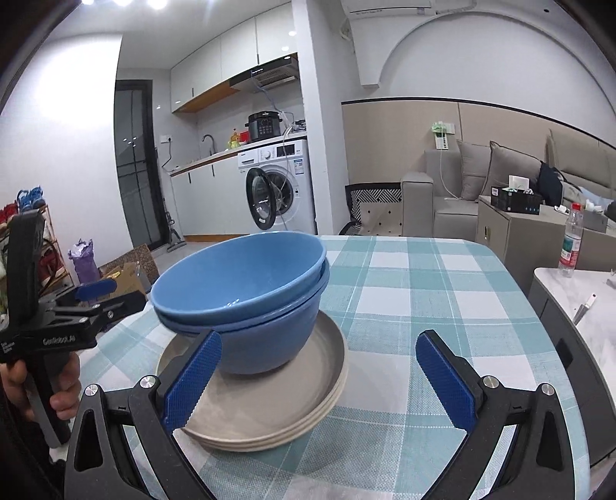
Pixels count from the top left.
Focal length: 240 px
**In this picture, how far from the camera is point <227, 244>? Use a full sentence.**
The camera depth at point <227, 244> is 10.6 in.

**Tell me the distance between the camera and point <207, 119>. Use a full sentence.**
Along the camera's viewing axis, point <207, 119> is 90.1 in out.

**I'd like the distance from the camera to point <320, 410>. Use a full sentence.**
The camera is separated from point <320, 410> by 5.7 in.

**In this picture, how far from the camera is point <142, 279>? Use a full sentence.**
Point <142, 279> sits 53.7 in from the camera.

**From this vantage point, how far off is point <253, 107>? Use a full sentence.**
Relative to the camera, point <253, 107> sits at a depth of 81.2 in.

**Determine whether point <356, 452> is positioned at a distance of less than 4 in from the camera.**
no

**How far into the scene is point <489, 323>, counting from the camera? Use a full sentence.**
Point <489, 323> lies at roughly 9.7 in from the camera.

